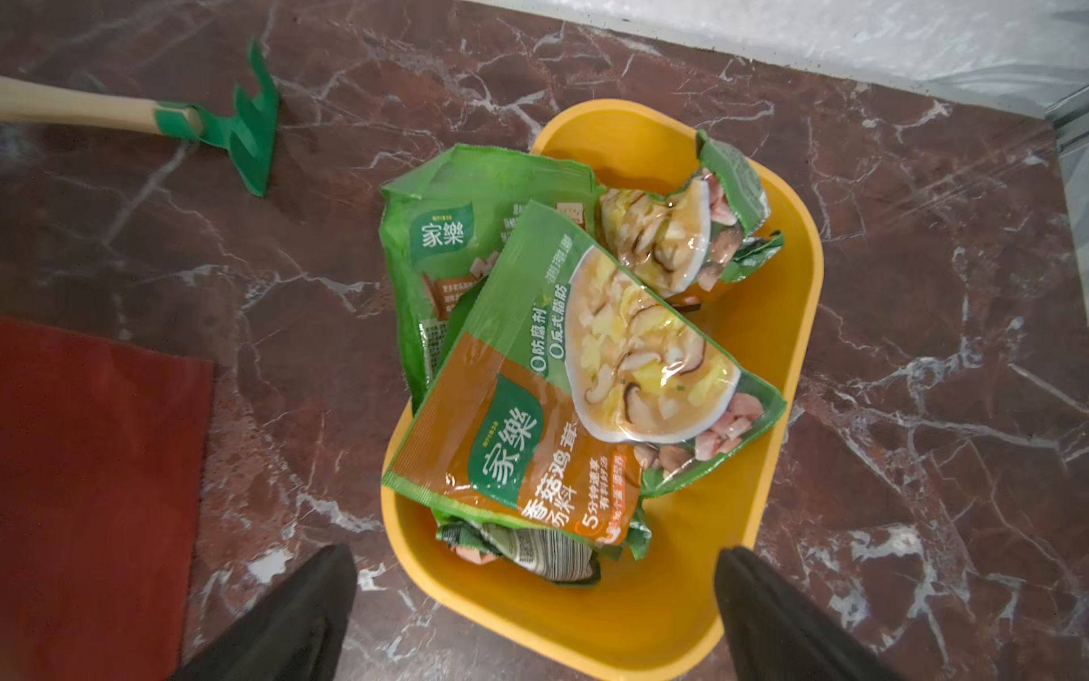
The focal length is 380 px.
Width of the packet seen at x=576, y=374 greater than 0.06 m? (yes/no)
yes
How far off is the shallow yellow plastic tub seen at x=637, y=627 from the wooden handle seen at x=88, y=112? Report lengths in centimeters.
39.5 cm
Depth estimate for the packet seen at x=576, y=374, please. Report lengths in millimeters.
168 mm
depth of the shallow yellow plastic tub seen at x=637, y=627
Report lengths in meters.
0.178 m
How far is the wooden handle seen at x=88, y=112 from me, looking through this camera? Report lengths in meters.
0.220 m
